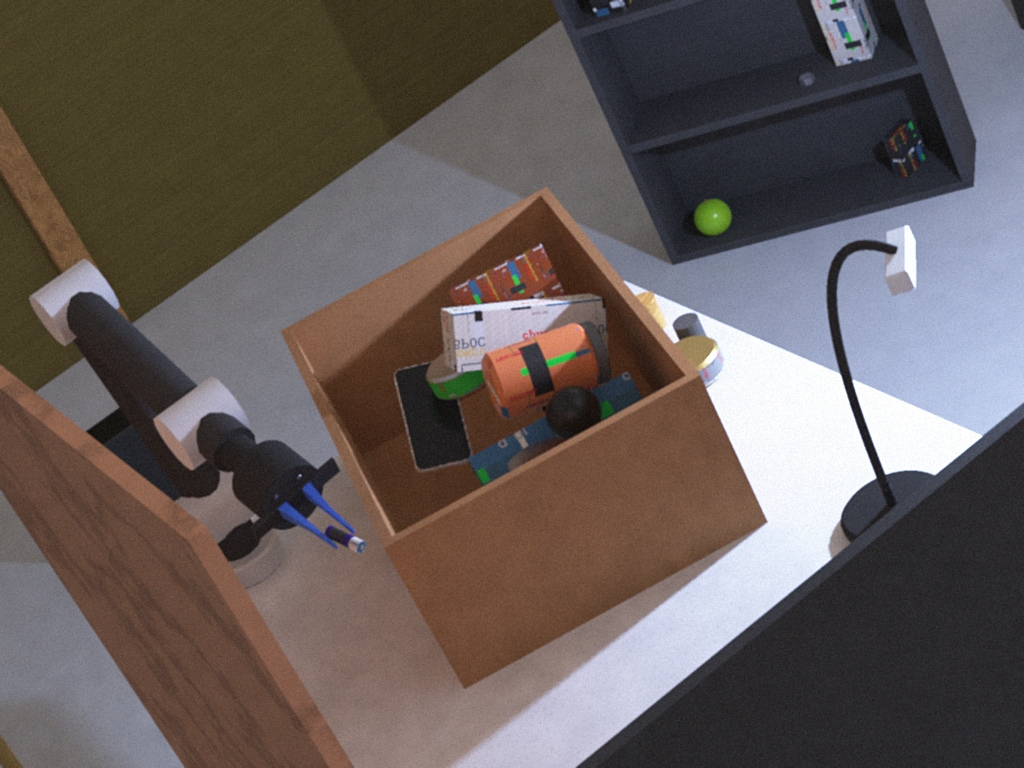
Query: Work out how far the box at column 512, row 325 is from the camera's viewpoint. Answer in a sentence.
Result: I'd estimate 3.00 meters.
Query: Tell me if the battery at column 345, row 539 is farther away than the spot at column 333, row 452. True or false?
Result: false
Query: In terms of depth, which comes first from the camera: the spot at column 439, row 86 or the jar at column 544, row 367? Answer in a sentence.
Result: The nearer one is the jar at column 544, row 367.
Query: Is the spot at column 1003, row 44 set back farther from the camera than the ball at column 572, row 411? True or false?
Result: true
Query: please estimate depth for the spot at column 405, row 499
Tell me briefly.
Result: Approximately 3.20 meters.
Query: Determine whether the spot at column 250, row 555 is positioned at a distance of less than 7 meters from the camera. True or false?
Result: true
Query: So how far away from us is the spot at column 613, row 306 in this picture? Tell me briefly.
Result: About 3.10 meters from the camera.
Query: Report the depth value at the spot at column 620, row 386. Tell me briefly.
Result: 2.97 meters, roughly.
